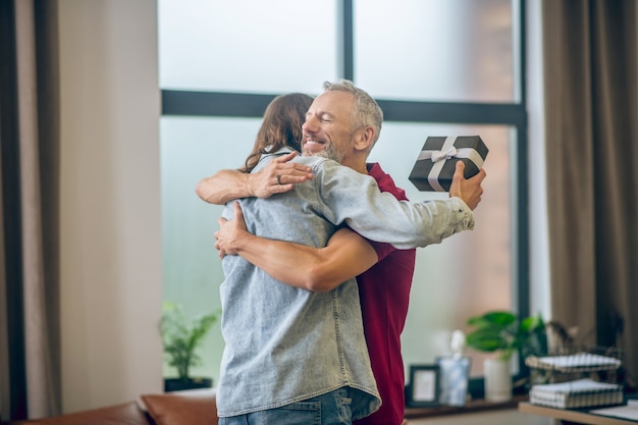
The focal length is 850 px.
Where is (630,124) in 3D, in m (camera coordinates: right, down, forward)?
(1.60, -0.45, 4.38)

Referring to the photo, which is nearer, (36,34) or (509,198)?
(36,34)

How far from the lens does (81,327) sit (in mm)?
3395

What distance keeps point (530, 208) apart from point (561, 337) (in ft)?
2.45

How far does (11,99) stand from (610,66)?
293 centimetres

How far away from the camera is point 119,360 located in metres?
3.44

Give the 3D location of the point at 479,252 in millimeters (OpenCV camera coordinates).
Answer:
(819, 203, 4348)

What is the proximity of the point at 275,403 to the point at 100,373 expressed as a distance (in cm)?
200

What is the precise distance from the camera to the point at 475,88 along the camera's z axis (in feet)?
14.3

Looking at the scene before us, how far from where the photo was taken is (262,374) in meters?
1.61

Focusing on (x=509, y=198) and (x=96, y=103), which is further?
(x=509, y=198)

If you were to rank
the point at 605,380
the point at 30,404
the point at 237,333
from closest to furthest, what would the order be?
the point at 237,333 < the point at 30,404 < the point at 605,380

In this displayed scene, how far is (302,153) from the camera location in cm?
184

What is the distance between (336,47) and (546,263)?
150cm

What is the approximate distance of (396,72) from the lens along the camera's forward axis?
4.14 metres

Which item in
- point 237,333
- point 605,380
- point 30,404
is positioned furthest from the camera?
point 605,380

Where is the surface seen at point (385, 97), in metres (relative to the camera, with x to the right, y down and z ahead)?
(0.32, -0.56, 4.11)

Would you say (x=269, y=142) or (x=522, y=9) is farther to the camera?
(x=522, y=9)

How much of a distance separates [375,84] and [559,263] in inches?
50.0

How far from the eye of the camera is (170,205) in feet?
12.1

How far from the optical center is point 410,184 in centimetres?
409

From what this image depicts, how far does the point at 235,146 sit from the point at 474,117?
49.9 inches

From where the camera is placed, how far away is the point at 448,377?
4.00 metres
